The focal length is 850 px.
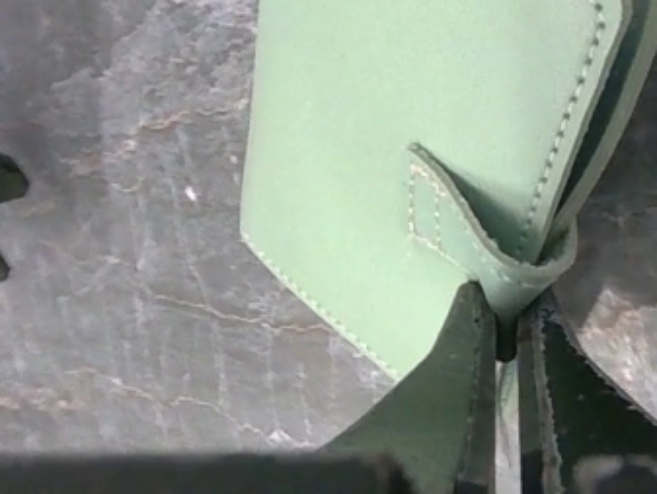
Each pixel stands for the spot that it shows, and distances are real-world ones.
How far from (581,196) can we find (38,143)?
196mm

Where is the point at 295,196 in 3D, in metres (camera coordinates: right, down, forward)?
(-0.006, -0.010, 0.177)

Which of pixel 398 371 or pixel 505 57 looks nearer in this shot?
pixel 505 57

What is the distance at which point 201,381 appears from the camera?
25.0 cm

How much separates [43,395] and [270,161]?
0.553 ft

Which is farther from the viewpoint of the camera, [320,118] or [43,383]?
[43,383]

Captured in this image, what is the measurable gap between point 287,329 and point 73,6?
0.108m

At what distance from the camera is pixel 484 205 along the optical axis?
5.14 inches

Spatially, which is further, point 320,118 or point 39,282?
point 39,282

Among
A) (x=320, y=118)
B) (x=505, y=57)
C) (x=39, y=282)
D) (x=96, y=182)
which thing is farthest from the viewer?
(x=39, y=282)

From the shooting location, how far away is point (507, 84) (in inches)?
4.63

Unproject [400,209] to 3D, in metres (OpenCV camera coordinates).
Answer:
(0.013, -0.007, 0.149)

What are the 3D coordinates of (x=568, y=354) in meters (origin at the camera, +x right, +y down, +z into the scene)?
(0.031, 0.014, 0.105)

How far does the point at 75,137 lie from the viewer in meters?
0.262

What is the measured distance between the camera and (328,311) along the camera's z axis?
0.607 feet

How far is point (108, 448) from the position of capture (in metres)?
0.293

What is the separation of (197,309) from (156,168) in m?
0.039

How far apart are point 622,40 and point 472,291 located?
0.155ft

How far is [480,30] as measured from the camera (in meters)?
0.118

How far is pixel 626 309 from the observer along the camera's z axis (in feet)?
0.504

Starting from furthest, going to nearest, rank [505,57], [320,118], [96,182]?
[96,182] → [320,118] → [505,57]

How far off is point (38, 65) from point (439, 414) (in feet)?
0.695

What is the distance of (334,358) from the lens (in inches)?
8.33
